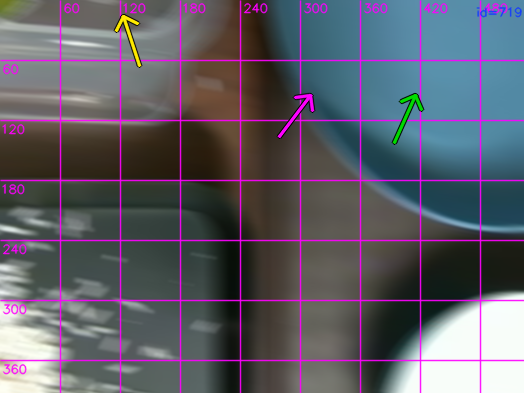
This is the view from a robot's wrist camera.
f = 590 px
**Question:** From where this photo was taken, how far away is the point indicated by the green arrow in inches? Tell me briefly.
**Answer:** That's 11.0 inches.

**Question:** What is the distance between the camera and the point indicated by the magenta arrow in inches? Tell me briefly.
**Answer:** Depth: 10.1 inches.

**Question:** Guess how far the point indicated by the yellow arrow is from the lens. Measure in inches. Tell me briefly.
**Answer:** It's 10.0 inches away.

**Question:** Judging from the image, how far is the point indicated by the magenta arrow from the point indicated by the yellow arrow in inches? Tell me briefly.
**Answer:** My estimate is 3.3 inches.

